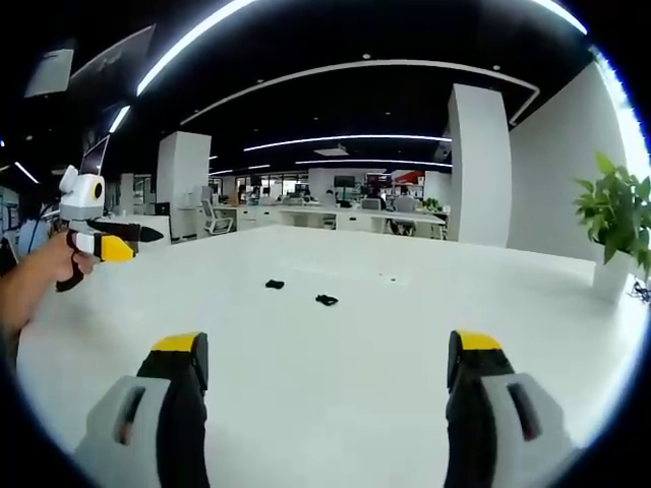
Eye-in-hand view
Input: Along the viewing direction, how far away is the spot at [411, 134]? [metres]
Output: 3.81
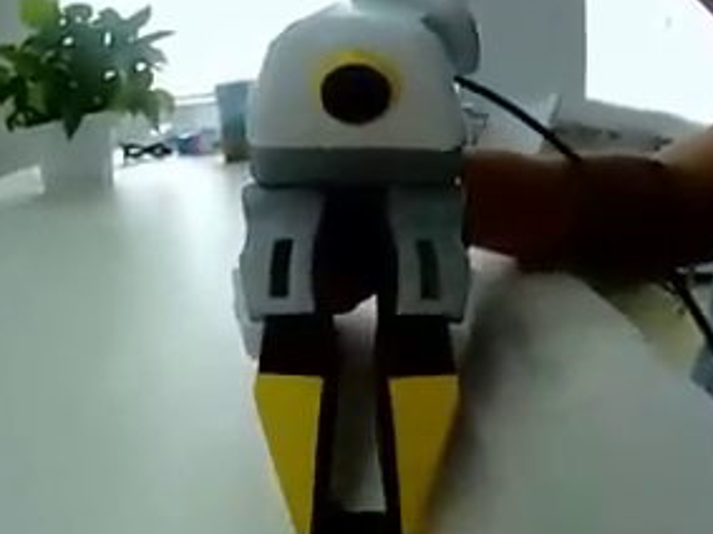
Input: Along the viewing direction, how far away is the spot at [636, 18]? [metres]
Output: 2.12
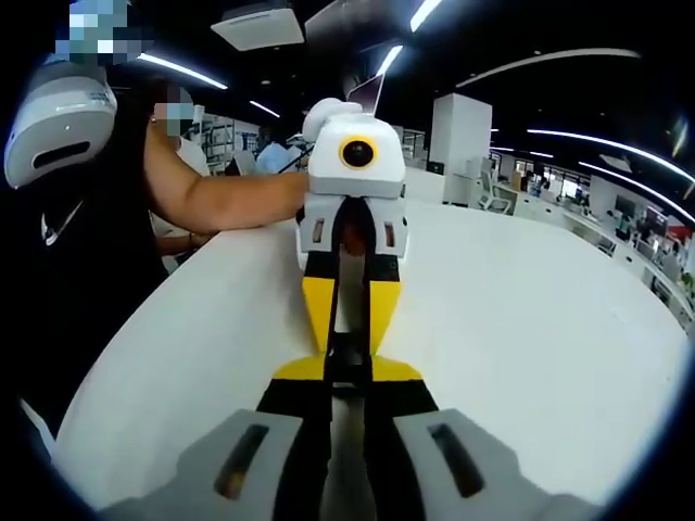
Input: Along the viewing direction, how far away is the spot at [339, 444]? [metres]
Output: 0.08
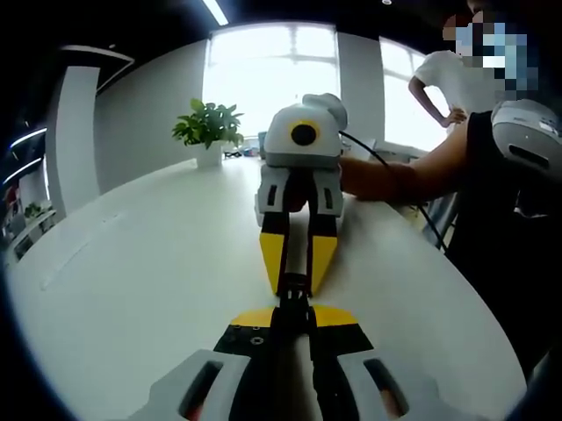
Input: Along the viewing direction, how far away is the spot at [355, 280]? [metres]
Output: 0.15
